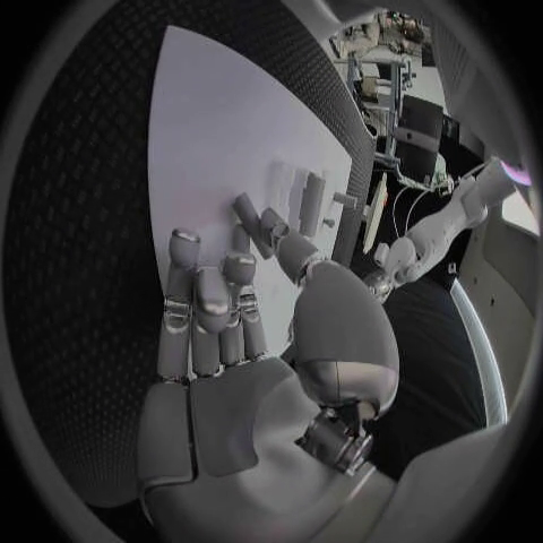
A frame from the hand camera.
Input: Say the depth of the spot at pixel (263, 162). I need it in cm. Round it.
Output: 13
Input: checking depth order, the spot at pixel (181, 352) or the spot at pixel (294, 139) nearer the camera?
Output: spot at pixel (181, 352)
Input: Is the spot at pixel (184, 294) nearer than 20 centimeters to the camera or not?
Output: Yep
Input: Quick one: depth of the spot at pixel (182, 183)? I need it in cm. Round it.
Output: 9
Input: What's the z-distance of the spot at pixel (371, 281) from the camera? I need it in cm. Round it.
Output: 42
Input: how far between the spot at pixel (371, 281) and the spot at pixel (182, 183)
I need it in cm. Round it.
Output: 51
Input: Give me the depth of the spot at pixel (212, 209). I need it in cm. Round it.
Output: 11
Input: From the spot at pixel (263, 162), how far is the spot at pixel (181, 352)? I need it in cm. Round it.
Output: 14
